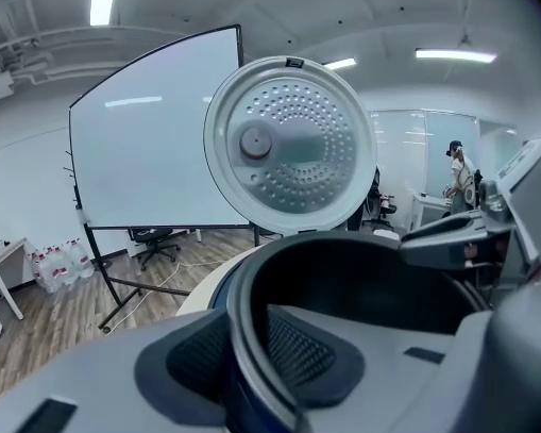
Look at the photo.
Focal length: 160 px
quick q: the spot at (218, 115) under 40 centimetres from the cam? yep
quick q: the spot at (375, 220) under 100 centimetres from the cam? nope
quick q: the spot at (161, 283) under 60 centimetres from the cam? nope
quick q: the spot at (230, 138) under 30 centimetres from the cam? yep
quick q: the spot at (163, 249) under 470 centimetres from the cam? yep
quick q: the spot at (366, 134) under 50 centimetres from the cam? yep
